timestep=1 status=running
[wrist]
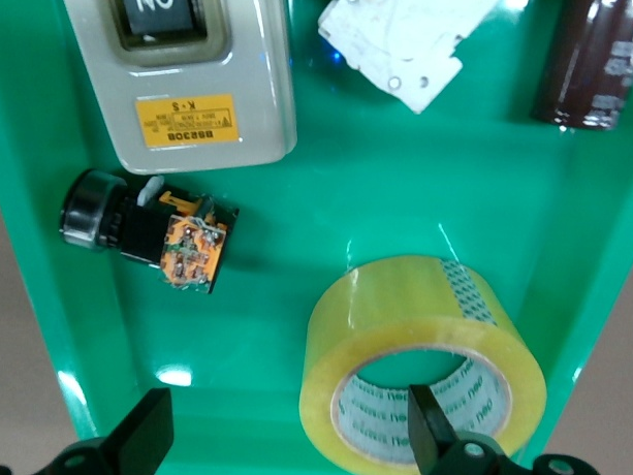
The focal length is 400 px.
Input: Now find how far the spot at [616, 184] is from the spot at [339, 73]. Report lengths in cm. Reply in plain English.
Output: Going straight from the spot at [339, 73] to the spot at [616, 184] covers 11.9 centimetres.
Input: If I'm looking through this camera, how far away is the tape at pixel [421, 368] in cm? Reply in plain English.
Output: The estimated depth of the tape at pixel [421, 368] from the camera is 23.3 centimetres.
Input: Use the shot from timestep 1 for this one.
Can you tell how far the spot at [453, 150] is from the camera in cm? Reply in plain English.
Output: The spot at [453, 150] lies at roughly 17.3 centimetres from the camera.
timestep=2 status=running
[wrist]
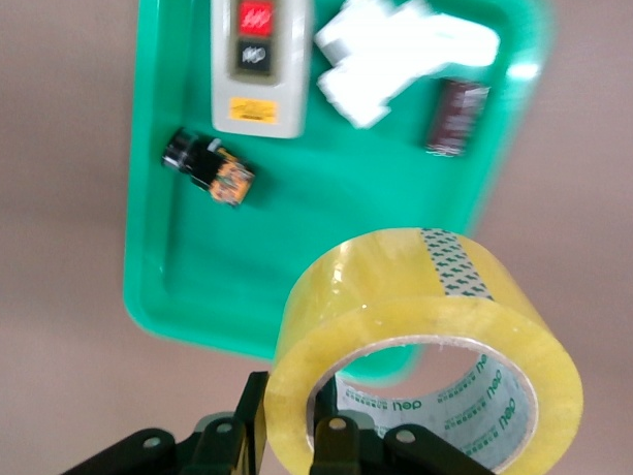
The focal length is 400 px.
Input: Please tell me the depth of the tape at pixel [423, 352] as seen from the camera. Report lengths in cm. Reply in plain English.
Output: The distance from the camera to the tape at pixel [423, 352] is 38.8 centimetres.
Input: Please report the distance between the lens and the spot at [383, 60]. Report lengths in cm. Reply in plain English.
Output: The image puts the spot at [383, 60] at a depth of 26.0 centimetres.
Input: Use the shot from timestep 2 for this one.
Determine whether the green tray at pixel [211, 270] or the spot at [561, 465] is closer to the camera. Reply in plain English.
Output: Out of the green tray at pixel [211, 270] and the spot at [561, 465], closest to the camera is the green tray at pixel [211, 270].
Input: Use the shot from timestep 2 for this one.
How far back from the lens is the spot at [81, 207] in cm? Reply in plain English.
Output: The spot at [81, 207] lies at roughly 34.8 centimetres from the camera.
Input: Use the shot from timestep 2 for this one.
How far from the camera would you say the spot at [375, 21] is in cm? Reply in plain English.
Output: Along the camera's viewing axis, the spot at [375, 21] is 25.2 centimetres out.
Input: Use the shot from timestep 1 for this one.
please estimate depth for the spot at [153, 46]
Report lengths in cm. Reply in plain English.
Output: The distance from the camera to the spot at [153, 46] comes out to 11.2 centimetres.
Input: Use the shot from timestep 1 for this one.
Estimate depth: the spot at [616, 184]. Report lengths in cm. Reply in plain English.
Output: Along the camera's viewing axis, the spot at [616, 184] is 15.8 centimetres out.
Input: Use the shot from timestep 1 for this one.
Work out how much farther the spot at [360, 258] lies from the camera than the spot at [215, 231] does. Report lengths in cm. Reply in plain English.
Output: The depth gap between the spot at [215, 231] and the farther spot at [360, 258] is 3.1 centimetres.
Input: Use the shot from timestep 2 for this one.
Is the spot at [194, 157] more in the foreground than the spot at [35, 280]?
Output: yes
